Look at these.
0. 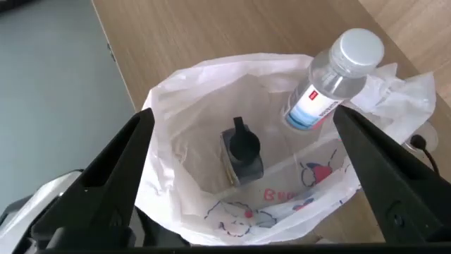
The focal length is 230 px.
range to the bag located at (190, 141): 14.7 inches
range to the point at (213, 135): 14.9 inches
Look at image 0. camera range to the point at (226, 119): 15.0 inches
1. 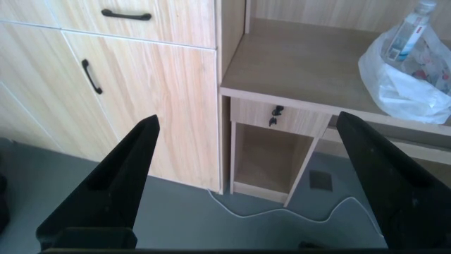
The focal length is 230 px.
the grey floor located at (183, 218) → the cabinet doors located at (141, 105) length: 20.4 inches
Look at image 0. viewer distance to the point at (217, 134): 15.0 inches
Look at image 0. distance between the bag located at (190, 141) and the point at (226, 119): 2.7 inches
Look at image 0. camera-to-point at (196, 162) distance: 14.4 inches
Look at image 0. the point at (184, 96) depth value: 13.8 inches
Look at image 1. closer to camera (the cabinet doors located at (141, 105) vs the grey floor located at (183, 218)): the cabinet doors
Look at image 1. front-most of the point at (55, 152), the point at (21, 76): the point at (21, 76)
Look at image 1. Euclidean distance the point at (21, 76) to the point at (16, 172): 22.6 inches
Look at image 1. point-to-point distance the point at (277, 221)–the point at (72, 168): 37.5 inches
